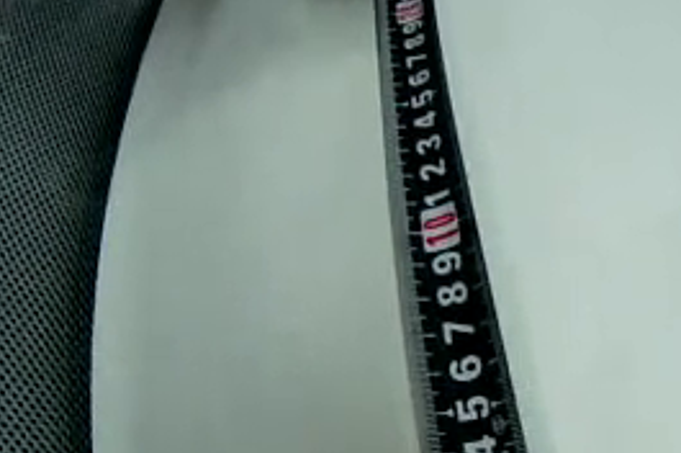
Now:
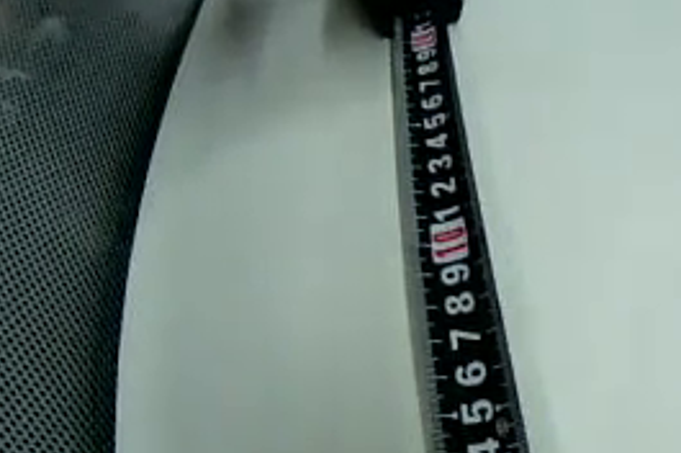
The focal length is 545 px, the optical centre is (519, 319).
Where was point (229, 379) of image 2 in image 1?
[211, 339]
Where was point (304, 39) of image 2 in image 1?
out of view
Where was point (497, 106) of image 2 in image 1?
[485, 57]
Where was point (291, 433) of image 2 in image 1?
[276, 393]
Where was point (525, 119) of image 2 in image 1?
[514, 70]
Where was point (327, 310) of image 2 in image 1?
[311, 264]
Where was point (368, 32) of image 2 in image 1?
out of view
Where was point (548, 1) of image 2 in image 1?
out of view
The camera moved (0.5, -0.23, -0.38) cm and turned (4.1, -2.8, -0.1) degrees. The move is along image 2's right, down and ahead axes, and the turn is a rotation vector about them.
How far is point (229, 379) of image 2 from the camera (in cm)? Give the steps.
Match in image 1: (211, 339)
Lens distortion: too large to triangulate
Depth by eye ≈ 15.6 cm
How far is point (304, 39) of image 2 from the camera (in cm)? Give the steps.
Match in image 1: out of view, so can't triangulate
Depth by eye ≈ 22.1 cm
